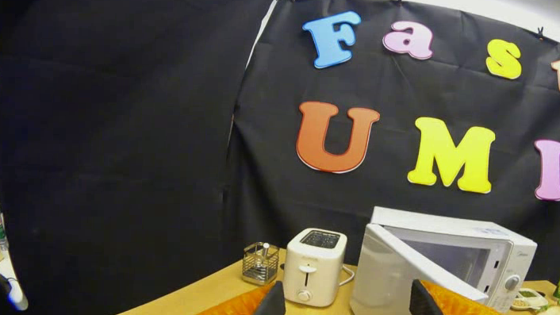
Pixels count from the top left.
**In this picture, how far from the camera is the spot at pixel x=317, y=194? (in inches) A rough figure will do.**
The spot at pixel x=317, y=194 is at a depth of 37 in.

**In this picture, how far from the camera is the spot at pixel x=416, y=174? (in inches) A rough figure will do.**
The spot at pixel x=416, y=174 is at a depth of 32 in.

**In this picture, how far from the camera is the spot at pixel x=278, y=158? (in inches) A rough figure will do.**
The spot at pixel x=278, y=158 is at a depth of 40 in.

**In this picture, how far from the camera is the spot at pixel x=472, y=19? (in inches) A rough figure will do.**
The spot at pixel x=472, y=19 is at a depth of 31 in.

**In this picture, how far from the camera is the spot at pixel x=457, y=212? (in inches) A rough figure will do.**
The spot at pixel x=457, y=212 is at a depth of 29 in.

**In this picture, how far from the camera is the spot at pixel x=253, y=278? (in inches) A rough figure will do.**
The spot at pixel x=253, y=278 is at a depth of 23 in.

